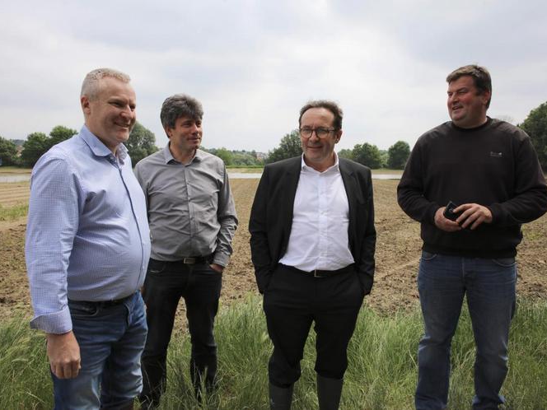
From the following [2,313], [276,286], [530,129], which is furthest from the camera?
[530,129]

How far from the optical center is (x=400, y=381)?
318cm

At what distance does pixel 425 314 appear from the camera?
275 cm

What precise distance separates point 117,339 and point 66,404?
1.14ft

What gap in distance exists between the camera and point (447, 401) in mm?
2752

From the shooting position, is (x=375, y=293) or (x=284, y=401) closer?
(x=284, y=401)

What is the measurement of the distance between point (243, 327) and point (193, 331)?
2.60 feet

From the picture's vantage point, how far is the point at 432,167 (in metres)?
2.71

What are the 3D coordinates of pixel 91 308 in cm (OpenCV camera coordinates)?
(-88, 50, 187)

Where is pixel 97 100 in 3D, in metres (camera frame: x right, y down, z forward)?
(-0.86, -0.51, 1.88)

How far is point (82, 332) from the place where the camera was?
186 cm

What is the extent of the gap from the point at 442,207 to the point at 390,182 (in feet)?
150

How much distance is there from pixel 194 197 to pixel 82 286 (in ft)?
3.87

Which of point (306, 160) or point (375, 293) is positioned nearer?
point (306, 160)

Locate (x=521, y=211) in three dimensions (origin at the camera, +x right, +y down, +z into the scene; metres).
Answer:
(1.54, 0.04, 2.46)

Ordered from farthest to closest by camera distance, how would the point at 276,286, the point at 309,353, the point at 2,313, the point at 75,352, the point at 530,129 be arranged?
the point at 530,129 > the point at 2,313 > the point at 309,353 > the point at 276,286 > the point at 75,352

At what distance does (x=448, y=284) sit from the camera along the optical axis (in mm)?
2650

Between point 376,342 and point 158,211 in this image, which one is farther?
point 376,342

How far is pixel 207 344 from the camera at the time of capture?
2945mm

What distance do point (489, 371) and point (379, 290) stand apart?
397 centimetres

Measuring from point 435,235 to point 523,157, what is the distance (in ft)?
2.42

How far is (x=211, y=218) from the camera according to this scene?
2940mm

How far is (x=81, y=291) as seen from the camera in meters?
1.83
